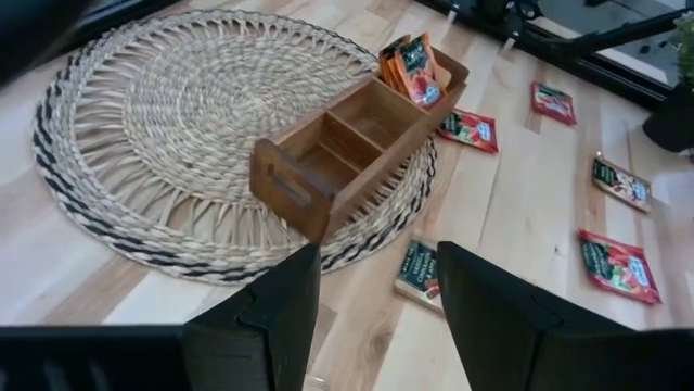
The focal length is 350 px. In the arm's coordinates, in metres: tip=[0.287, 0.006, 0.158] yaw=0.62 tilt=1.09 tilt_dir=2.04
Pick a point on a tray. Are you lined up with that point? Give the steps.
Tray: at (338, 156)
Going straight down, the gripper lands at: (298, 385)
Gap right in the picture ≈ 0.014 m
Gap up in the picture ≈ 0.185 m
Picture right, in the arm's axes = (cos(yaw), sin(yaw)) = (cos(0.62), sin(0.62)) = (0.814, 0.581)
Picture up, in the arm's axes = (-sin(yaw), cos(yaw)) = (-0.581, 0.814)
Move = gap right × picture right + gap up × picture up = 0.014 × (0.814, 0.581) + 0.185 × (-0.581, 0.814) = (-0.096, 0.159) m
New position = tip + move = (0.287, 0.006) + (-0.096, 0.159) = (0.191, 0.165) m
Length of the move = √((-0.096)² + 0.159²) = 0.186 m
Lined up (within 0.02 m)? 0.186 ≥ 0.02, so no
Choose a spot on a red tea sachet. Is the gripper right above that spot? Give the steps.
Red tea sachet: at (618, 267)
Going straight down, the gripper lands at: (298, 385)
Gap right in the picture ≈ 0.303 m
Gap up in the picture ≈ 0.119 m
Picture right, in the arm's axes = (cos(yaw), sin(yaw)) = (cos(0.62), sin(0.62)) = (0.814, 0.581)
Picture up, in the arm's axes = (-sin(yaw), cos(yaw)) = (-0.581, 0.814)
Move = gap right × picture right + gap up × picture up = 0.303 × (0.814, 0.581) + 0.119 × (-0.581, 0.814) = (0.178, 0.273) m
New position = tip + move = (0.287, 0.006) + (0.178, 0.273) = (0.465, 0.279) m
Length of the move = √(0.178² + 0.273²) = 0.326 m
Lined up (within 0.02 m)? 0.326 ≥ 0.02, so no
